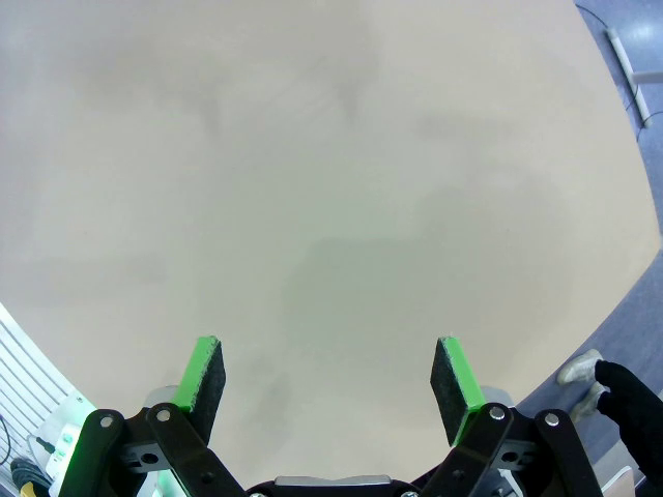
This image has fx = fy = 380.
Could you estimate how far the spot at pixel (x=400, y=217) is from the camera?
In camera coordinates, the spot at pixel (x=400, y=217) has a depth of 11.0 in.

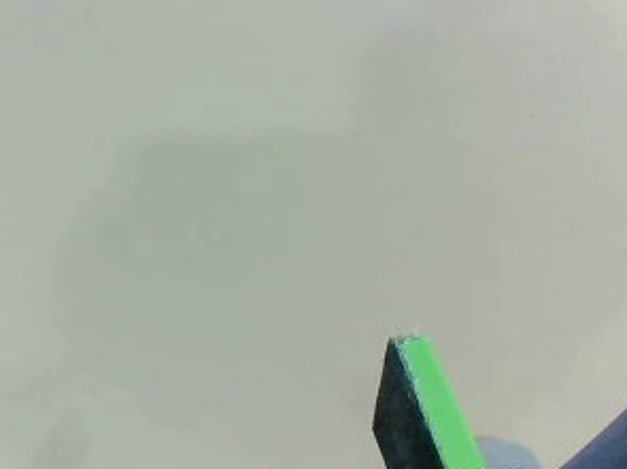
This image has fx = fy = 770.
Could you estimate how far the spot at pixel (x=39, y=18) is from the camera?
In camera coordinates, the spot at pixel (x=39, y=18) has a depth of 9.4 in.

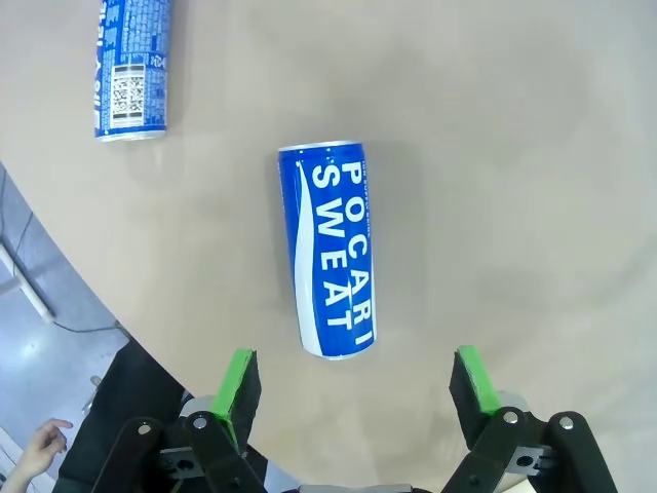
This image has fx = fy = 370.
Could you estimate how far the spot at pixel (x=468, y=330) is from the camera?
In camera coordinates, the spot at pixel (x=468, y=330) has a depth of 10.6 in.

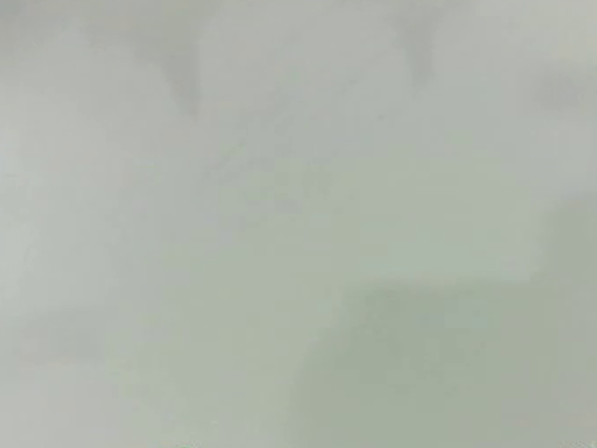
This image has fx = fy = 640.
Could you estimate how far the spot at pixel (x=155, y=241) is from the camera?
In camera coordinates, the spot at pixel (x=155, y=241) has a depth of 10.4 in.

